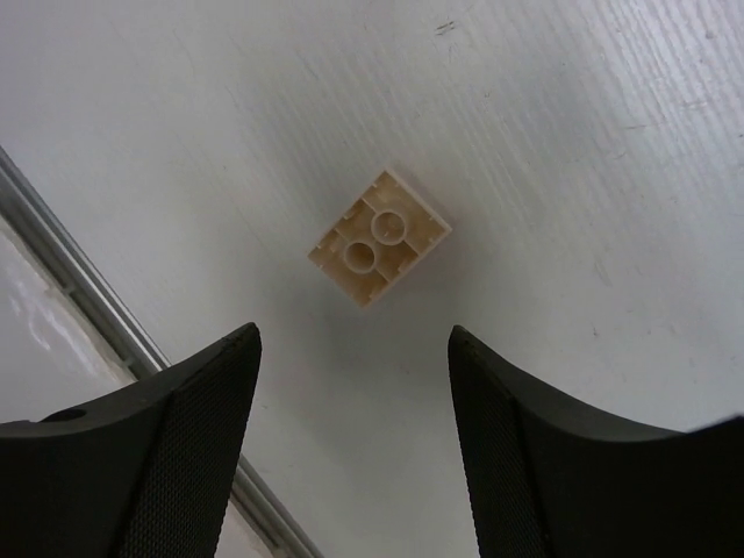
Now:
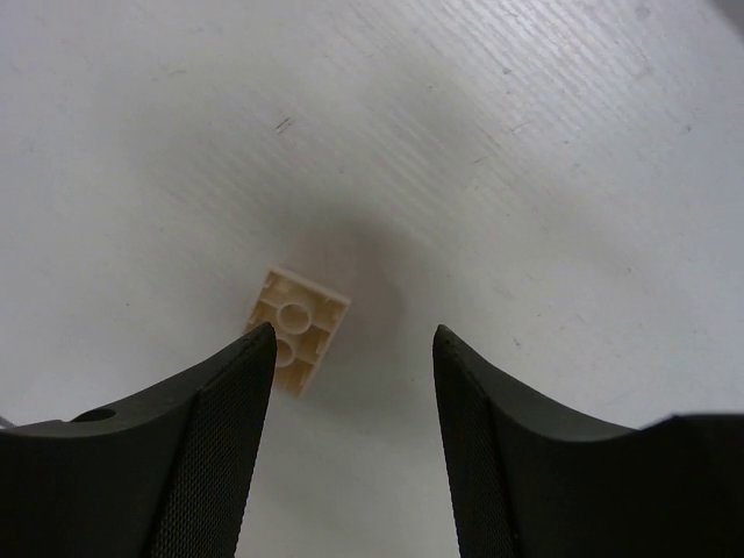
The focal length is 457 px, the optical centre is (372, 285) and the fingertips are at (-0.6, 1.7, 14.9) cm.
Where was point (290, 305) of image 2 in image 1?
[389, 213]
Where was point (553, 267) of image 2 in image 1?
[667, 267]
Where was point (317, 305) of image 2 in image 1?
[415, 223]
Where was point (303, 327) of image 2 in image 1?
[395, 240]
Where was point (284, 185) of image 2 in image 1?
[421, 89]
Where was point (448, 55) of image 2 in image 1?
out of view
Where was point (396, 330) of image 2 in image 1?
[479, 277]
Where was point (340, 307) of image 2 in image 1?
[439, 231]
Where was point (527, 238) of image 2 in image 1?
[651, 227]
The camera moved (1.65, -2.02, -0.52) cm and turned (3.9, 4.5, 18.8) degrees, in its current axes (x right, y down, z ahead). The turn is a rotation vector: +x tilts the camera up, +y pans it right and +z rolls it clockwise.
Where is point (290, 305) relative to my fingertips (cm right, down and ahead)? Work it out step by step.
Match in image 1: (389, 213)
Lens distortion: small
With the camera's turn undone = (389, 213) rotated by (-3.9, -4.5, -18.8) degrees = (335, 248)
Disparity in y = 248 − 305 = -57 px
Pixels from centre = 248 − 285 = -37 px
Depth = (focal length × move down − pixels from centre × move ahead) / disparity = (457 × (-2.02) − (-37) × (-0.52)) / (-57) = (-923.14 − 19.24) / (-57) = -942.38 / (-57) = 16.5 cm
Right of the camera = (x − centre x) × depth / focal length = (290 − 372) × 16.5 / 457 = -3.0 cm
Down from the camera = (y − centre y) × depth / focal length = (305 − 285) × 16.5 / 457 = 0.7 cm
From the fingertips = (right, down, depth) − fingertips = (-3.0, 0.7, 16.5) − (-0.6, 1.7, 14.9) = (-2.4, -1.0, 1.6) cm
Would closing now pinch that exact spot? no
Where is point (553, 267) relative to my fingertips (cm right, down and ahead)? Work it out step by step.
Match in image 1: (667, 267)
Lens distortion: small
With the camera's turn undone = (667, 267) rotated by (-3.9, -4.5, -18.8) degrees = (602, 214)
Disparity in y = 214 − 267 = -53 px
Pixels from centre = 214 − 285 = -71 px
Depth = (focal length × move down − pixels from centre × move ahead) / disparity = (457 × (-2.02) − (-71) × (-0.52)) / (-53) = (-923.14 − 36.92) / (-53) = -960.06 / (-53) = 18.1 cm
Right of the camera = (x − centre x) × depth / focal length = (553 − 372) × 18.1 / 457 = 7.2 cm
Down from the camera = (y − centre y) × depth / focal length = (267 − 285) × 18.1 / 457 = -0.7 cm
From the fingertips = (right, down, depth) − fingertips = (7.2, -0.7, 18.1) − (-0.6, 1.7, 14.9) = (7.8, -2.4, 3.2) cm
Would closing now pinch that exact spot? no
